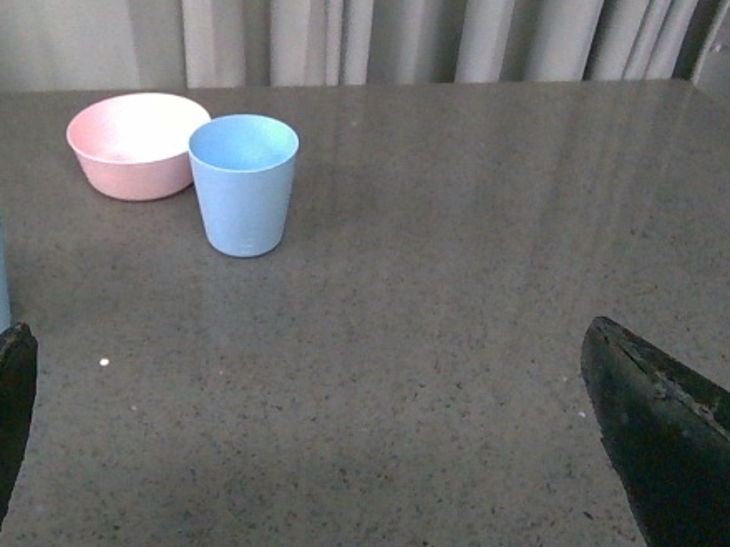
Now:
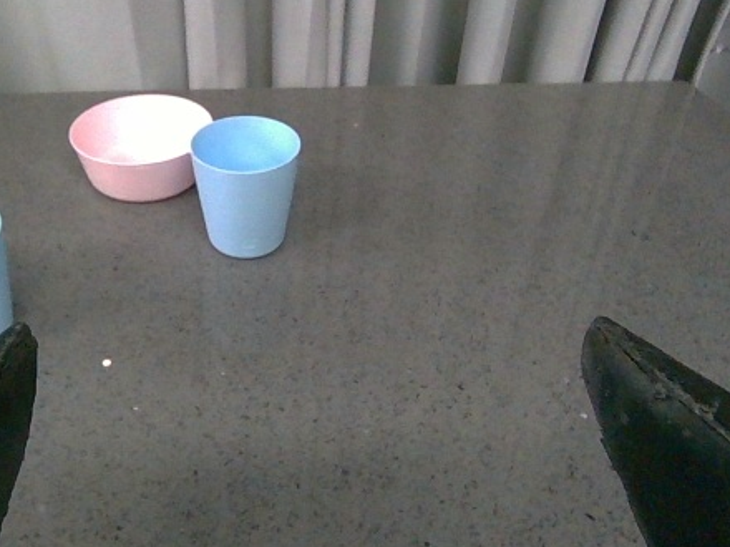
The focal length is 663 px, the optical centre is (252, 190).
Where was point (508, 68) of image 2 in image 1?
[507, 67]
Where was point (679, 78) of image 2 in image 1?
[678, 76]
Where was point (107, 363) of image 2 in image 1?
[104, 363]
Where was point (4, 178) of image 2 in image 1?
[1, 177]
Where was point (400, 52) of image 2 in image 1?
[399, 50]
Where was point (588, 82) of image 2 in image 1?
[586, 80]
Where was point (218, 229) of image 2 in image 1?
[216, 228]
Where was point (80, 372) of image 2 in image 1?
[78, 371]
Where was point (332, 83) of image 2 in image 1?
[331, 82]
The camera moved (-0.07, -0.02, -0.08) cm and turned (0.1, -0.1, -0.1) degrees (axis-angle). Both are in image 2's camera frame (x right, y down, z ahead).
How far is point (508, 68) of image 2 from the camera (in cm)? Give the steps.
Match in image 1: (507, 67)
Lens distortion: small
Without the rotation = (507, 67) rotated by (-0.1, 0.1, 0.1) degrees = (508, 69)
Parallax in y = 69 - 68 = 1 px, too small to triangulate
Depth ~ 73.7 cm
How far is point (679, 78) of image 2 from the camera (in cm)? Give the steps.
Match in image 1: (678, 76)
Lens distortion: small
Without the rotation = (678, 76) rotated by (-0.1, 0.1, 0.1) degrees = (680, 78)
Parallax in x = 680 - 679 = 1 px, too small to triangulate
Depth ~ 73.7 cm
